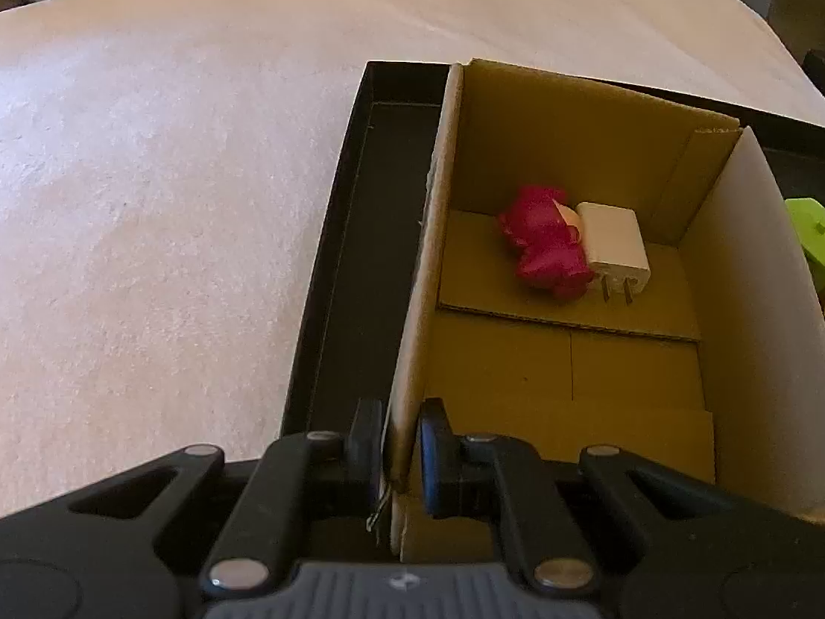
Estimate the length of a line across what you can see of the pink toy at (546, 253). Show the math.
Actual size ≈ 5.9 cm
Edges: (522, 187), (564, 299)
Size in the image = √((564 - 522)² + (299 - 187)²) = 120 px
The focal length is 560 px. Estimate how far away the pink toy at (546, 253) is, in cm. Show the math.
Distance from the camera = focal length × actual size / size in the image = 560 × 5.9 / 120 = 27.5 cm
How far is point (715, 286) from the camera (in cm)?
23.6
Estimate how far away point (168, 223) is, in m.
0.303
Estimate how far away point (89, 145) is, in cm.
34.9
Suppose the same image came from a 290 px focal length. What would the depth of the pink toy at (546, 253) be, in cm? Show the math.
Distance from the camera = focal length × actual size / size in the image = 290 × 5.9 / 120 = 14.3 cm
